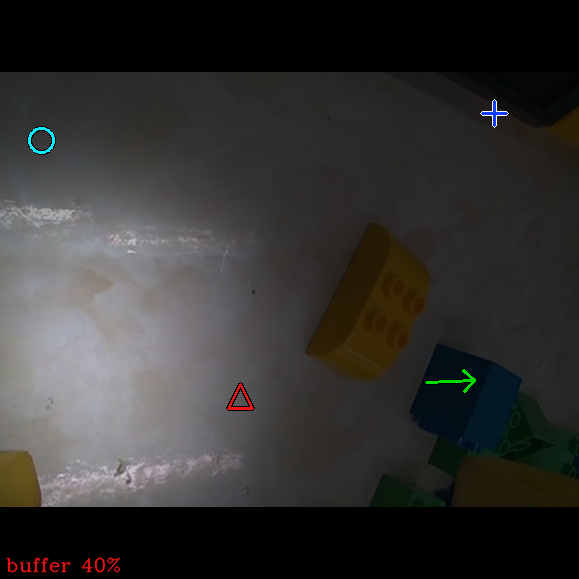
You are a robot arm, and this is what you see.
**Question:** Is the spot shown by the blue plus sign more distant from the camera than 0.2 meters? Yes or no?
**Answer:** yes

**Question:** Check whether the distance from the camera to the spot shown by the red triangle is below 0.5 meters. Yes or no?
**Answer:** yes

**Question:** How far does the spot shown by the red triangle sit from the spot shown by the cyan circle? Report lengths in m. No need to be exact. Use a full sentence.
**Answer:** The Euclidean distance from the spot shown by the cyan circle to the spot shown by the red triangle measures 0.12 meters.

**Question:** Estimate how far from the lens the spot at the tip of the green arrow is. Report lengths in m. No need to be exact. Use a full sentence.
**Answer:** The camera is separated from the spot at the tip of the green arrow by 0.26 meters.

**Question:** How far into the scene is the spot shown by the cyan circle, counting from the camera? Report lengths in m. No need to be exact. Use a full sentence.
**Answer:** The depth at the spot shown by the cyan circle is 0.15 meters.

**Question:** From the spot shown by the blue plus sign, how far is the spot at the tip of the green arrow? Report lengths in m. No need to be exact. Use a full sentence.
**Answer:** Measured point to point, the spot shown by the blue plus sign and the spot at the tip of the green arrow are 0.13 meters apart.

